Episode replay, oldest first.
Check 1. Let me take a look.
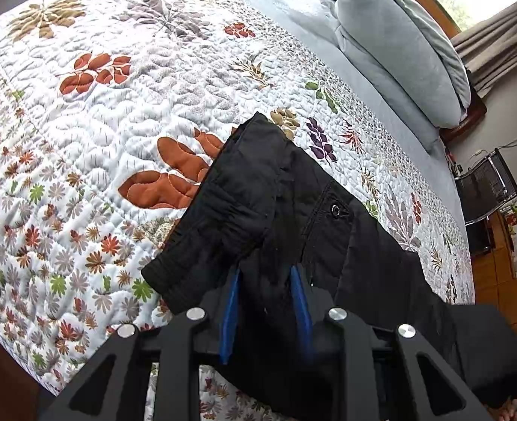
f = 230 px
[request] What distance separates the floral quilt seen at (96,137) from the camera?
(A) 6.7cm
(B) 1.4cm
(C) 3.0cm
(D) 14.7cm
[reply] D
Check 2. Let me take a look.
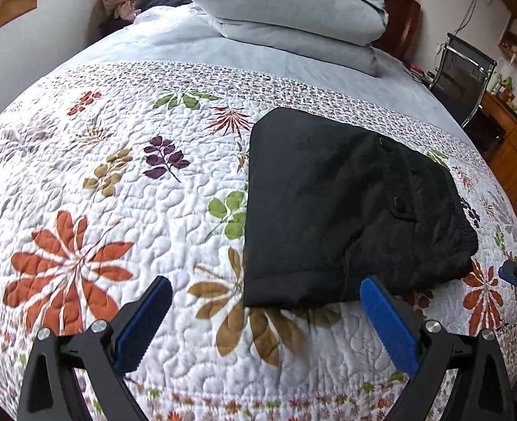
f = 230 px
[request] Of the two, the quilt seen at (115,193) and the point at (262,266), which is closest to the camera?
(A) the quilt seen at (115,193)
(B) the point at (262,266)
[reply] B
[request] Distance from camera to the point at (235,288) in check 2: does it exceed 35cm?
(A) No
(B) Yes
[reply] A
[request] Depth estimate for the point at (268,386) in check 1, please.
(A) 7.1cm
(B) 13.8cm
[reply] B
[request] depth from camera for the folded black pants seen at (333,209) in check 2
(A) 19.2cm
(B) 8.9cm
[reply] A
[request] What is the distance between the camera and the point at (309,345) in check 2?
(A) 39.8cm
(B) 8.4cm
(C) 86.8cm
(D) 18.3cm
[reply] D
